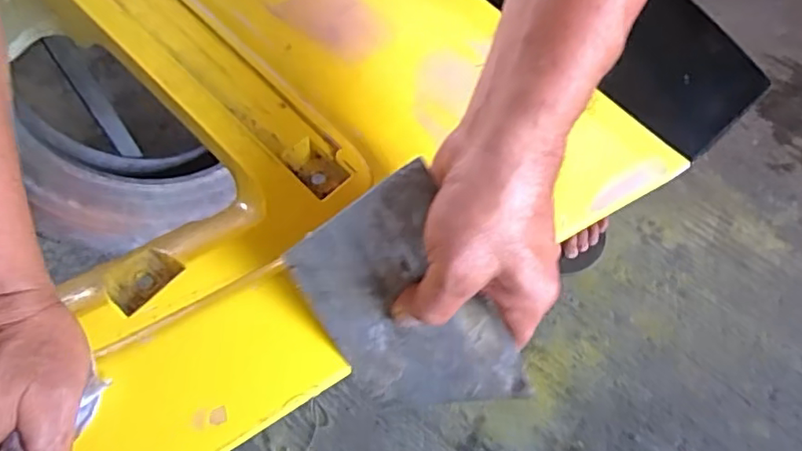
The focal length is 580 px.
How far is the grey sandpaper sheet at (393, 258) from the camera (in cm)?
32.8
